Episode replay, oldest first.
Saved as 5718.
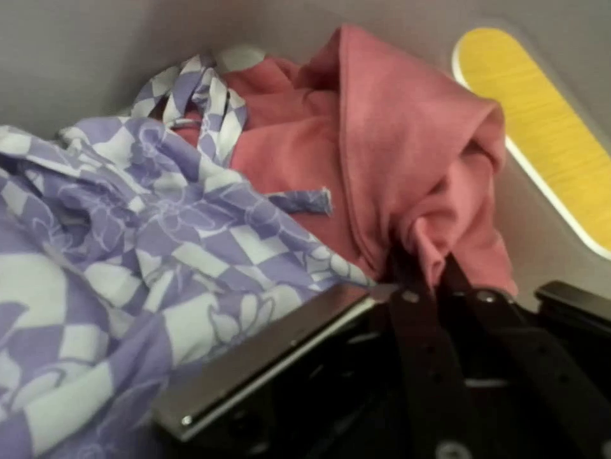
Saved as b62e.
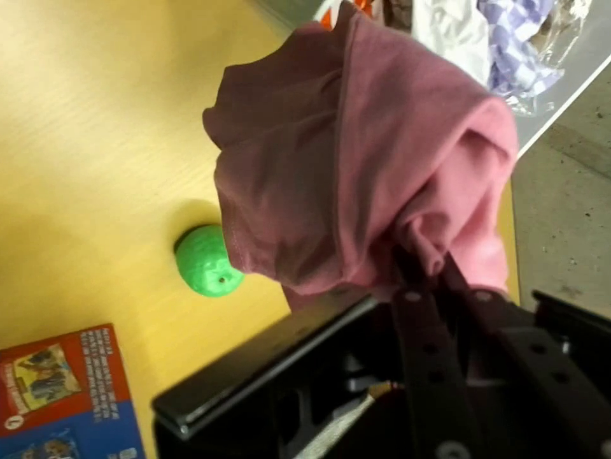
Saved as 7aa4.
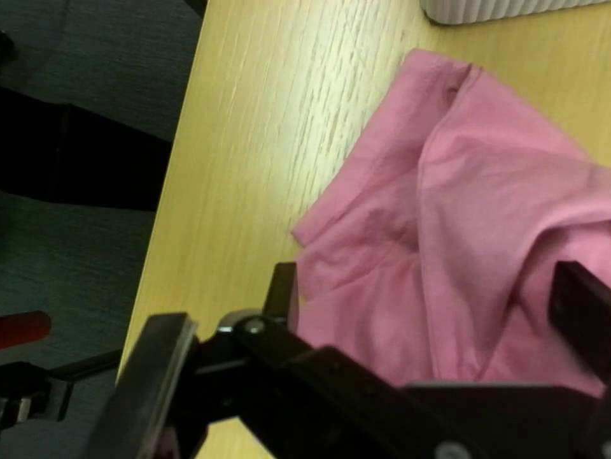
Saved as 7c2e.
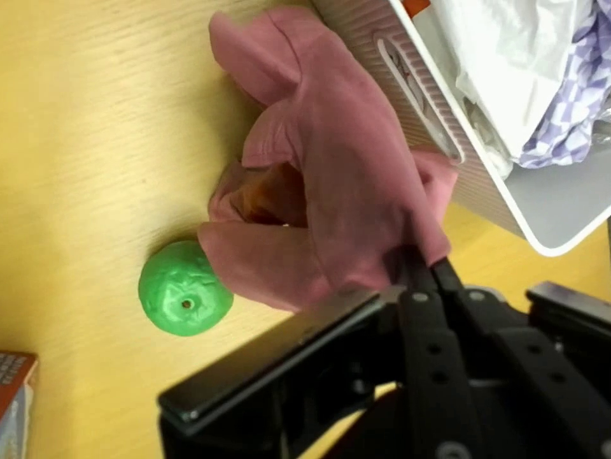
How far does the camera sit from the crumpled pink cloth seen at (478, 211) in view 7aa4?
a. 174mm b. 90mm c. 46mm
a. 174mm
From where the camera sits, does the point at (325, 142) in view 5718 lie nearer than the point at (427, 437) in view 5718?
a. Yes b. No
b. No
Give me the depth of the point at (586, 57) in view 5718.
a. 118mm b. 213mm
a. 118mm
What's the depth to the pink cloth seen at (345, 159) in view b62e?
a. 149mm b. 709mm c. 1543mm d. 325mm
a. 149mm
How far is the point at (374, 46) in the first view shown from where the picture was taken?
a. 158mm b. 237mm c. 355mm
a. 158mm
